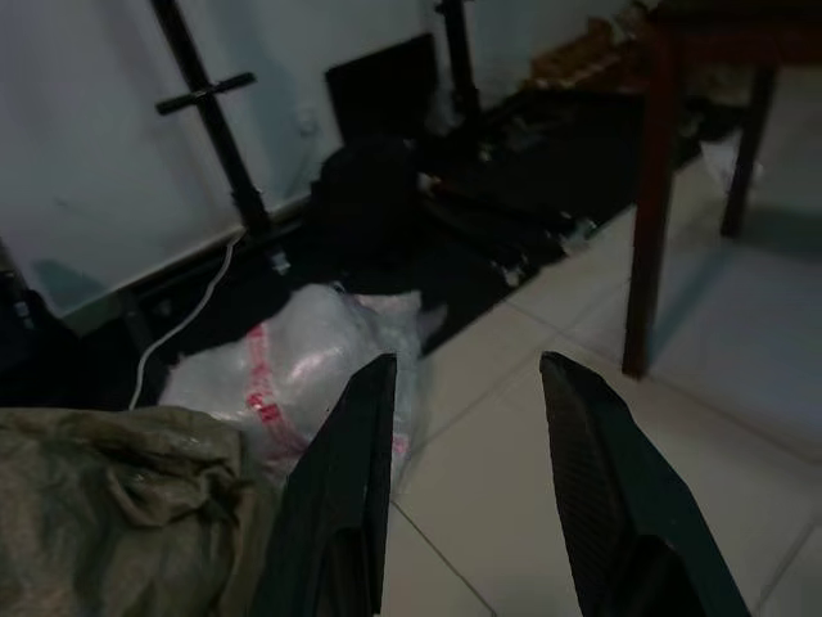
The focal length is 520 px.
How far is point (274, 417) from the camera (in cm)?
84.6
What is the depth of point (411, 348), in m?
1.090
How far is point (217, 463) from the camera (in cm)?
63.2
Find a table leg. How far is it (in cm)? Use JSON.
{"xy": [663, 99], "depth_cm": 67.2}
